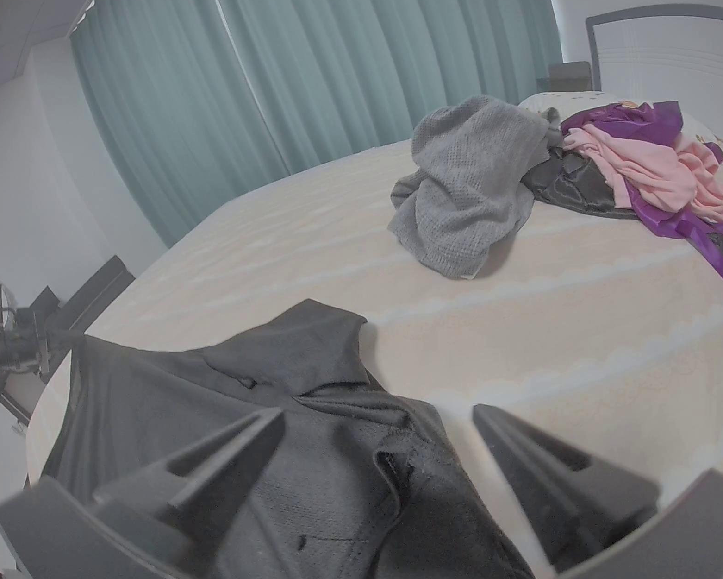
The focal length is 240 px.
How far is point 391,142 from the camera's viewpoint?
1217 millimetres

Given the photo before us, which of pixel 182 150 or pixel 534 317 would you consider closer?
pixel 534 317

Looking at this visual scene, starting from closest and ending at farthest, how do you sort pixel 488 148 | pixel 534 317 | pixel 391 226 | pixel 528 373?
1. pixel 528 373
2. pixel 534 317
3. pixel 488 148
4. pixel 391 226

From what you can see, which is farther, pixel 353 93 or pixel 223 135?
pixel 223 135

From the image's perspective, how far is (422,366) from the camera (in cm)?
14.3

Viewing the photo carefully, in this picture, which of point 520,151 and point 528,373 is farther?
point 520,151

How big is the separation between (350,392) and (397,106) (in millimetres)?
1424

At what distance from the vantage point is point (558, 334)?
0.122 meters

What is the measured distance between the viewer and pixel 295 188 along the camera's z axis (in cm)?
77.2

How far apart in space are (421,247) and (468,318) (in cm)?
7.7

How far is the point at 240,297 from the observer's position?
0.287 meters

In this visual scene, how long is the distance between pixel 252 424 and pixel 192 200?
2216mm

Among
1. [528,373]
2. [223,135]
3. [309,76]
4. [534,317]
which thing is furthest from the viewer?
[223,135]

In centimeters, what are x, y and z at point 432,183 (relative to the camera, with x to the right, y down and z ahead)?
(6.3, -9.6, 20.0)

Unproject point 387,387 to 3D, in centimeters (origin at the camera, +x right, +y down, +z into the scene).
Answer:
(1.6, 5.9, 14.0)

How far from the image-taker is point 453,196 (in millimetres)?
172

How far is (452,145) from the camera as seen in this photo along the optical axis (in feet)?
0.619

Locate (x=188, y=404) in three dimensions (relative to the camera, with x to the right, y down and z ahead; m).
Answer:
(-0.139, 0.091, 0.158)

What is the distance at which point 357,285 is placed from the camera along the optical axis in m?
0.228

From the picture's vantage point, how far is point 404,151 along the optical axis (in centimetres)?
69.6

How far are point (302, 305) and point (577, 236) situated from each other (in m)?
0.268

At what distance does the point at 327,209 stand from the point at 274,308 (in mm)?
259

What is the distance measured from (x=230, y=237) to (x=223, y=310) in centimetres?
33.9
